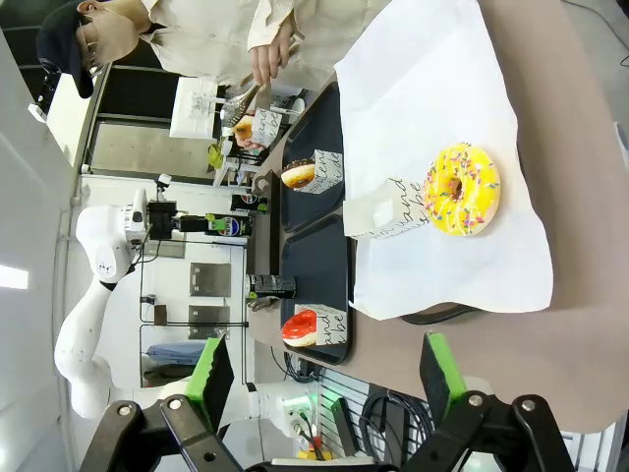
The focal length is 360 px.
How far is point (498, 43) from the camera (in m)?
0.311
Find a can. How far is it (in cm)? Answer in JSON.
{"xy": [260, 287], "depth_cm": 77.4}
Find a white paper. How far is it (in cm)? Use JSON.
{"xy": [423, 84], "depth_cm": 41.0}
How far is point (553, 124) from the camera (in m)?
0.260
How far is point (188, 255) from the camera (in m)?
4.257
